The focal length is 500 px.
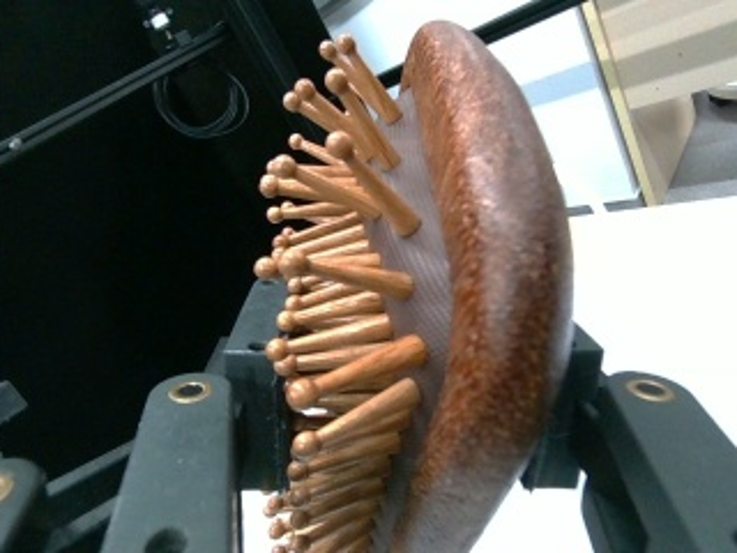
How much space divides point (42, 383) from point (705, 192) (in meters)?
1.803

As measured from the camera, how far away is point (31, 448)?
116.5 centimetres

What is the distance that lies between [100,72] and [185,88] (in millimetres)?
239

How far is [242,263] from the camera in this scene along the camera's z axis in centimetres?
154.7

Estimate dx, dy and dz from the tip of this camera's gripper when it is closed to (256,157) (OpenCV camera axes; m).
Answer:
(-0.352, -0.376, 1.431)

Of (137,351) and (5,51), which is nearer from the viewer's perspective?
(5,51)

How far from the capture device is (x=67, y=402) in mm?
1218

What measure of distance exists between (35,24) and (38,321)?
2.322 ft

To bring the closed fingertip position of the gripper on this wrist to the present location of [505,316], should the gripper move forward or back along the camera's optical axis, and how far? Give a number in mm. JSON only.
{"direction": "back", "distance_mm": 53}

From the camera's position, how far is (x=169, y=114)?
4.488 feet

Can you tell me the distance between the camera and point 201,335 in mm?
1461

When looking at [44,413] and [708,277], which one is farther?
[44,413]

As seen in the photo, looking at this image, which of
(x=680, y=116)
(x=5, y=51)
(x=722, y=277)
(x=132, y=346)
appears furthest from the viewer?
(x=680, y=116)

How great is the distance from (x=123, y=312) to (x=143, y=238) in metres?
0.207

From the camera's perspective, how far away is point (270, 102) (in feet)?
4.947

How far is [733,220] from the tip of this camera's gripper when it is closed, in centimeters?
38.2

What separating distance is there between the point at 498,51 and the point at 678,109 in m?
0.665

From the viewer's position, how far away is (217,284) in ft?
4.895

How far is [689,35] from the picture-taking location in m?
1.143

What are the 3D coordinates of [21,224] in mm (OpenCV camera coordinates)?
(-812, -121, 1127)

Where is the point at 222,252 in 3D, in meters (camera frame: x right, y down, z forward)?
(-0.445, -0.073, 1.500)

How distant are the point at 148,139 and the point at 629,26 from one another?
4.061ft

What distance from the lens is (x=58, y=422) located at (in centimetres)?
120.6

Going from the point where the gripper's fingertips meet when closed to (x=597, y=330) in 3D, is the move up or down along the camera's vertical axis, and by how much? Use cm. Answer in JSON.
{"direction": "down", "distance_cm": 2.9}

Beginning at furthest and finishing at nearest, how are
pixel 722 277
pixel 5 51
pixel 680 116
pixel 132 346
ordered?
pixel 680 116
pixel 132 346
pixel 5 51
pixel 722 277

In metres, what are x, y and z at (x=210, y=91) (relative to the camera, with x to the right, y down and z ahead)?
(-0.468, -0.550, 1.459)

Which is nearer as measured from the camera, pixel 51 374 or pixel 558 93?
pixel 51 374
